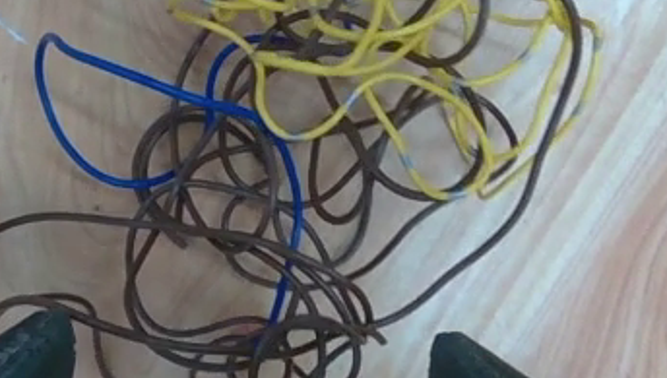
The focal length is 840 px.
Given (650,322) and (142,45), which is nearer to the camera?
(142,45)

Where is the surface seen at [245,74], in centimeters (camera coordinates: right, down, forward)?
(-2.2, -2.8, 20.5)

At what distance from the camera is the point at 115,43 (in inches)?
7.93

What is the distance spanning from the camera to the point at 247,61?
0.672ft

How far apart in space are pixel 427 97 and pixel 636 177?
57mm

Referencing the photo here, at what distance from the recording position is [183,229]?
210 mm

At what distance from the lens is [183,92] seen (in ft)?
0.66

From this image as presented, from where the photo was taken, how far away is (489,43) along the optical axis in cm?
21.0

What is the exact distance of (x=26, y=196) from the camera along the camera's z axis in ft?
0.67

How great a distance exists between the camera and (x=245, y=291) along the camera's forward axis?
8.44 inches

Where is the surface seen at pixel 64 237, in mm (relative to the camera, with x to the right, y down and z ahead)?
(-69, 12, 208)

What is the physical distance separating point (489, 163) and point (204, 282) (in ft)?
0.26

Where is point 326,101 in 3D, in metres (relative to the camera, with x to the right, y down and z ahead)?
(-0.002, -0.021, 0.209)

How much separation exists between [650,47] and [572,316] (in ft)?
0.23

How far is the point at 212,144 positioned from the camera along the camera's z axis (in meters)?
0.21

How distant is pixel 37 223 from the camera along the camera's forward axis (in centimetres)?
20.6

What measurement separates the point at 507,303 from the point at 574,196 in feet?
0.10

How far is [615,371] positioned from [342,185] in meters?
0.09

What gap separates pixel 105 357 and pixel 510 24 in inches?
5.21
